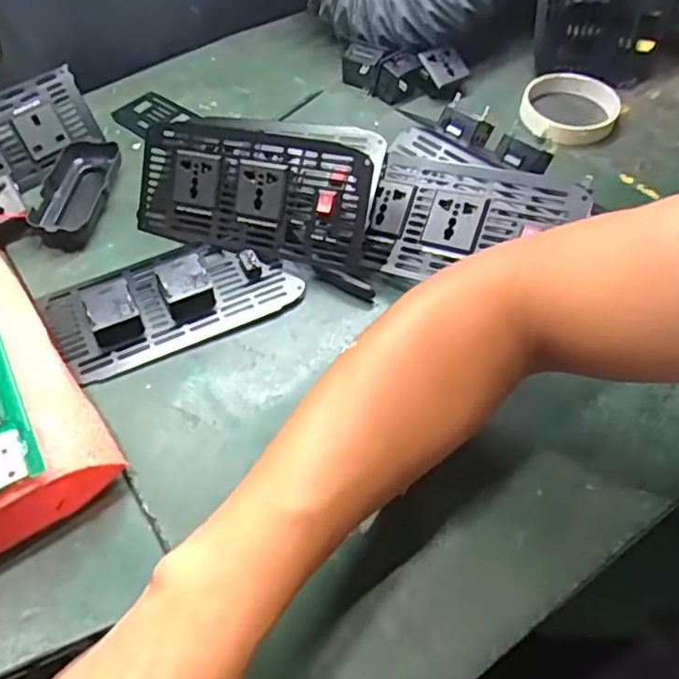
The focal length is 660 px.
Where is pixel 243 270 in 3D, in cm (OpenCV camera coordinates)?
(-7.5, -5.3, 49.9)

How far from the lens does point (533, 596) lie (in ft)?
1.27

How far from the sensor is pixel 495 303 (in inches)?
13.17

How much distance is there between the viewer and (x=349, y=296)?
0.50 metres

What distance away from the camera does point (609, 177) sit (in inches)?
23.22

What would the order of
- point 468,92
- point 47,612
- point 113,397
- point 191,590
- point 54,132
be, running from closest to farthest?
point 191,590, point 47,612, point 113,397, point 54,132, point 468,92

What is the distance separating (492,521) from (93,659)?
9.32 inches

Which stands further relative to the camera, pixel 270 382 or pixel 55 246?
pixel 55 246

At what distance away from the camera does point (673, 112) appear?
0.65m

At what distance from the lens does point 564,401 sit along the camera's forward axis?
458mm

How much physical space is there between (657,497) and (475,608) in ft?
0.43

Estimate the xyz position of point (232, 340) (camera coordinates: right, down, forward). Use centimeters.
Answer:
(-7.8, 0.0, 47.3)

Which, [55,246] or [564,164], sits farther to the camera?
[564,164]

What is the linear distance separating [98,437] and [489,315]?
0.24 metres

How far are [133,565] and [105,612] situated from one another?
2.9 centimetres

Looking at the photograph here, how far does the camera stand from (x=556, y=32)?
666 mm

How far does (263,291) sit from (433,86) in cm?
29.2

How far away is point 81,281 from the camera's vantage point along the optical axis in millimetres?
497

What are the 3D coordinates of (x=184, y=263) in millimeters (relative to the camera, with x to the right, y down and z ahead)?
(-115, -56, 479)

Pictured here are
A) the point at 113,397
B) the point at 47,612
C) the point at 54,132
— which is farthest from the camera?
the point at 54,132

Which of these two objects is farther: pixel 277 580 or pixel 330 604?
pixel 330 604

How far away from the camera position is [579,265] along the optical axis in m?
0.33

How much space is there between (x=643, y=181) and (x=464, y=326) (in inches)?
13.63
